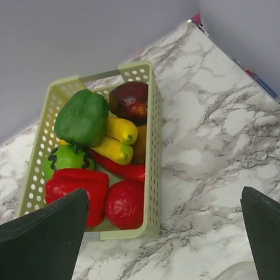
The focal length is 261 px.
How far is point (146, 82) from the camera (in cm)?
47.7
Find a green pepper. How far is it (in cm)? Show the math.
Location: (82, 116)
Opposite edges: (73, 144), (94, 92)
Apparent span = sqrt((94 - 73)^2 + (144 - 92)^2) = 56 px
Real span: about 8.6 cm
Depth = focal length * real span / apparent span = 261 * 8.6 / 56 = 40.1 cm
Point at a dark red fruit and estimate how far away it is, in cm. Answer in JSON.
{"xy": [130, 100], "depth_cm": 43.6}
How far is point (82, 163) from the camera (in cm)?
42.4
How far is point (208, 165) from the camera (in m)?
0.43
